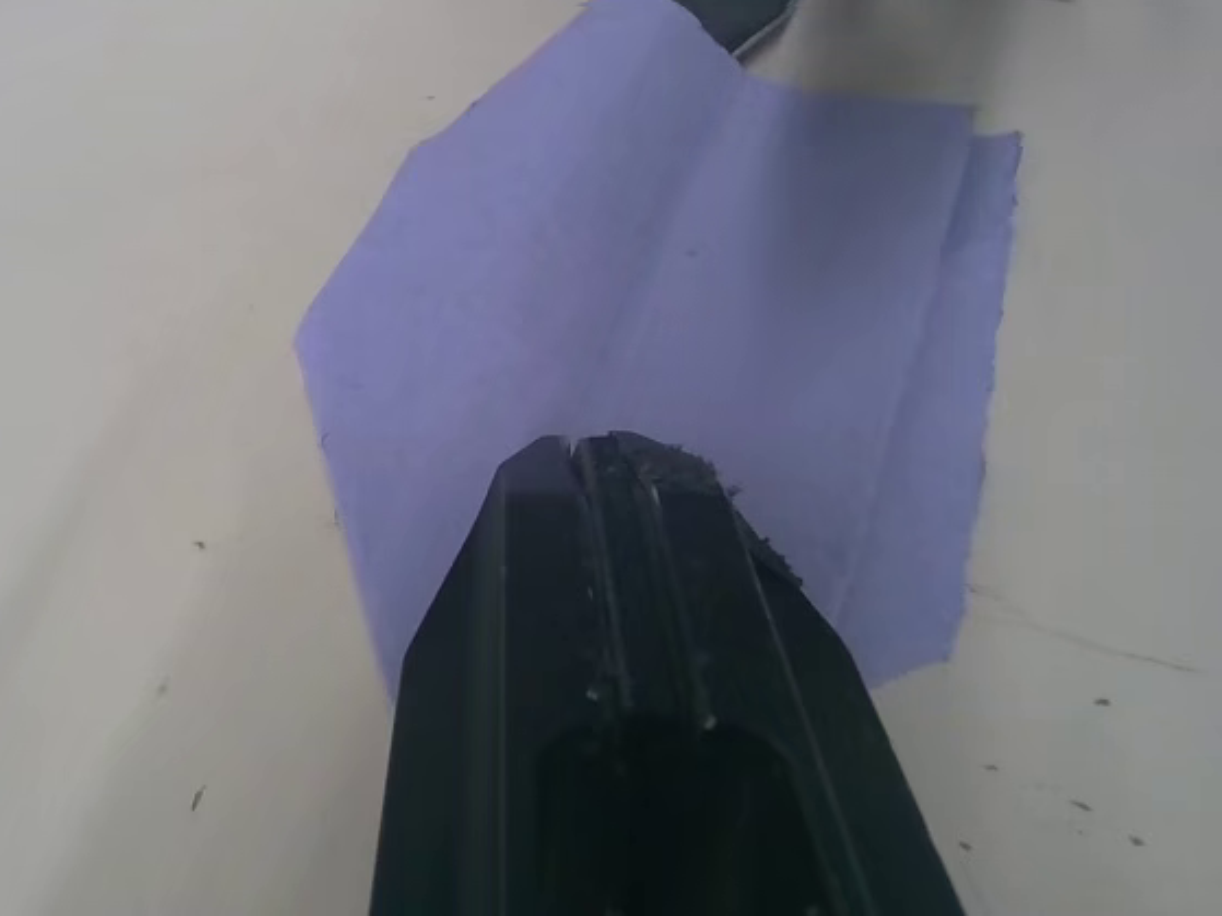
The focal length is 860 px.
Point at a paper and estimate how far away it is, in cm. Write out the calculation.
Position in the image: (661, 243)
Edge pixels: (298, 337), (993, 337)
Apparent size = 993 − 298 = 695 px
Physical size ≈ 8.6 cm
Depth = focal length × physical size ÷ apparent size = 860 × 8.6 ÷ 695 = 10.6 cm
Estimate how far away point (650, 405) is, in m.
0.102
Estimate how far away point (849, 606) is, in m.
0.089
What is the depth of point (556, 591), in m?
0.063
